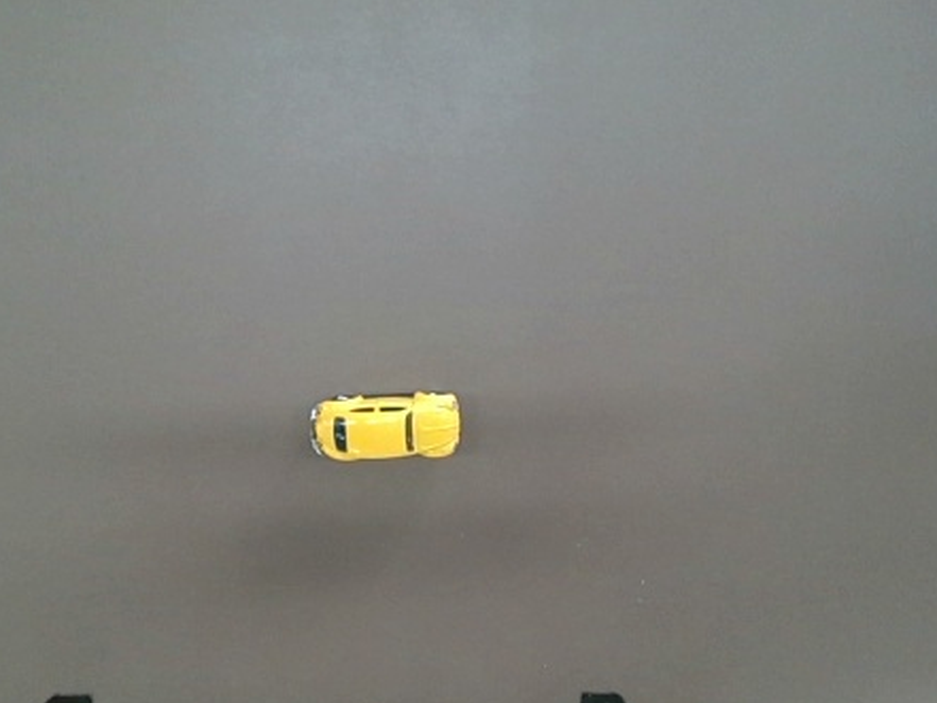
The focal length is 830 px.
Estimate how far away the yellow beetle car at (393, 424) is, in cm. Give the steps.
Real span ≈ 10.8 cm
Edge pixels: (310, 427), (459, 423)
Apparent span = √((459 - 310)² + (427 - 423)²) = 149 px
Depth = focal length × real span / apparent span = 830 × 10.8 / 149 = 60.2 cm
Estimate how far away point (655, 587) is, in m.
0.651
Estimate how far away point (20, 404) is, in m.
0.619
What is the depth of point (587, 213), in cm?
59.0
